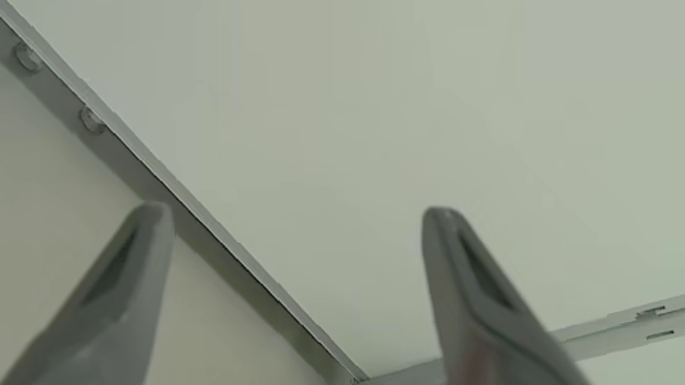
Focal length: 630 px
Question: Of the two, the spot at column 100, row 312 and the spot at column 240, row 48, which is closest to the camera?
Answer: The spot at column 100, row 312

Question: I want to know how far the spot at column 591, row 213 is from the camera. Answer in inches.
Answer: Roughly 28.7 inches

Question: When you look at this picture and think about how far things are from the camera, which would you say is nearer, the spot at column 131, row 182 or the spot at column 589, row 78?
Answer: The spot at column 589, row 78

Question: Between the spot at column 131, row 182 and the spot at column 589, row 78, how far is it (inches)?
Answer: Roughly 21.0 inches

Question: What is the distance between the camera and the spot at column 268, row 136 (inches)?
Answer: Roughly 26.7 inches

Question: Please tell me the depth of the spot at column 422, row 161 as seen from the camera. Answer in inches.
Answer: Roughly 27.3 inches

